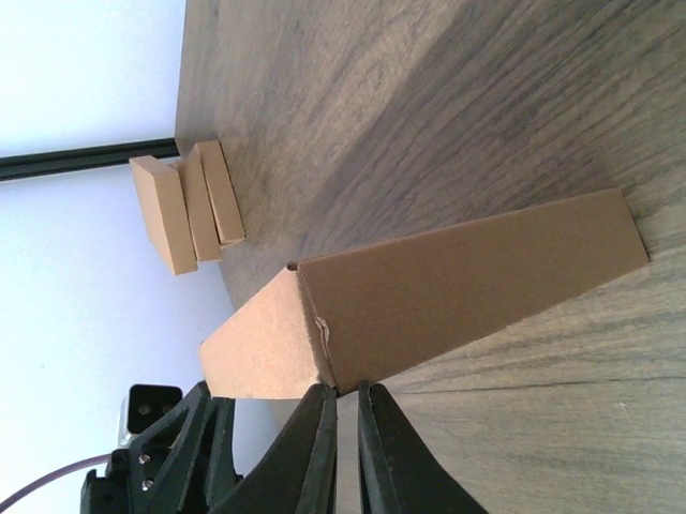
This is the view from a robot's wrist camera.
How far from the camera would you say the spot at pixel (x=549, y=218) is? 13.0 cm.
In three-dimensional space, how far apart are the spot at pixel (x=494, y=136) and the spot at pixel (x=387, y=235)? 10.8 cm.
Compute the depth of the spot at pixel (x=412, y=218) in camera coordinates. 25.8 cm.
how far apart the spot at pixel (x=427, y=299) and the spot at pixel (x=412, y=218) 15.9 cm.
